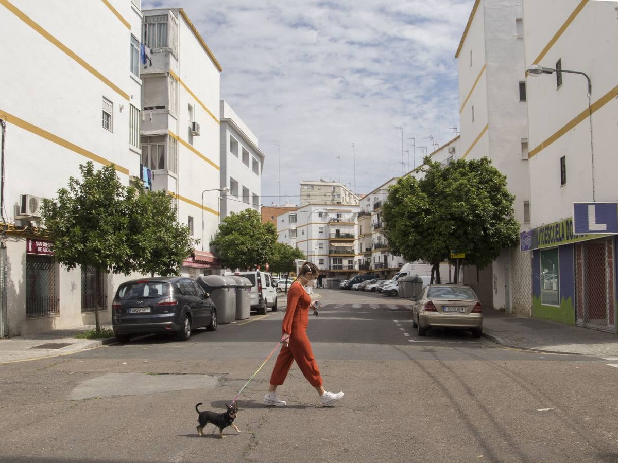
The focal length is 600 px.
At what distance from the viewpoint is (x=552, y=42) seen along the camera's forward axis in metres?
19.5

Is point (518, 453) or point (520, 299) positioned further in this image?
point (520, 299)

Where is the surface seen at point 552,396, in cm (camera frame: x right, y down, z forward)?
(313, 213, 783)

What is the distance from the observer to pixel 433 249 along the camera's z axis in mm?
25314

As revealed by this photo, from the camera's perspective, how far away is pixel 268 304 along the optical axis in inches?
1133

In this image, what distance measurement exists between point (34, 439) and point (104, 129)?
17847 mm

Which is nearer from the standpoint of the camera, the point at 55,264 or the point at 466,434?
the point at 466,434

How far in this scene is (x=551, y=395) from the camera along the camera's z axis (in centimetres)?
789

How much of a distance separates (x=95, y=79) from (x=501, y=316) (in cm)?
1778

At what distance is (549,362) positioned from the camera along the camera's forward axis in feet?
36.5

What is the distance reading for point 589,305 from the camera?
56.5 ft

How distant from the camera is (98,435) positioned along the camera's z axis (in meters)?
5.96

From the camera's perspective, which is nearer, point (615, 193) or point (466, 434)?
point (466, 434)

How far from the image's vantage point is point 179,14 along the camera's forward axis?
108 ft

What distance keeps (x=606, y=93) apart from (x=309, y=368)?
1229 centimetres

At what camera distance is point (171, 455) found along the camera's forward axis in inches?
210

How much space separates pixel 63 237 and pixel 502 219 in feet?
57.4

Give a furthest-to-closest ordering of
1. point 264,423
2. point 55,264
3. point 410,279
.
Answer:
point 410,279, point 55,264, point 264,423

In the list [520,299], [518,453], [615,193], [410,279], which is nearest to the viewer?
[518,453]

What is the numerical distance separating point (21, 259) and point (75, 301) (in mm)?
3760

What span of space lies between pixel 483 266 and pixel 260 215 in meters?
20.1

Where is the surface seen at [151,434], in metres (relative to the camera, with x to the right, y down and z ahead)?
(-1.58, 2.04, 6.00)

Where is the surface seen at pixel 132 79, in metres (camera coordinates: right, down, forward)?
(-7.64, -6.55, 25.80)
